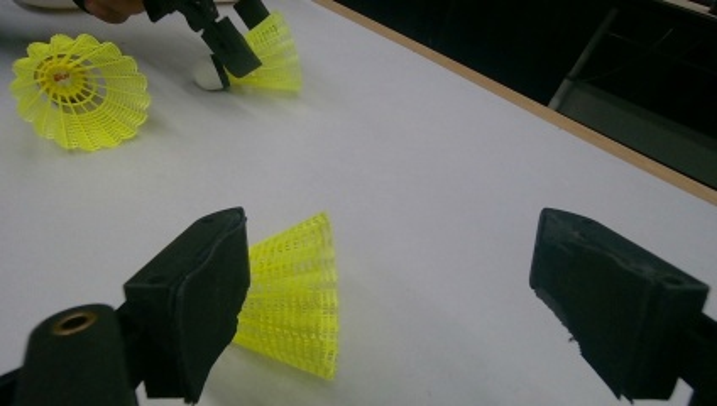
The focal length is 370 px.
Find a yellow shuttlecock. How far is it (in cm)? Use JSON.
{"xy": [78, 87], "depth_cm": 23.8}
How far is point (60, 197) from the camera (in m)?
0.190
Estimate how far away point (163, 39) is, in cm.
34.3
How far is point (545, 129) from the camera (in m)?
0.384
